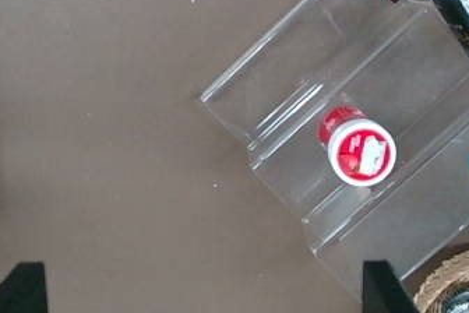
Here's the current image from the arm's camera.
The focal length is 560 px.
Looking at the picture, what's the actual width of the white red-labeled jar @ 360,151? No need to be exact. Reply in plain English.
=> The real-world width of the white red-labeled jar @ 360,151 is close to 2 inches.
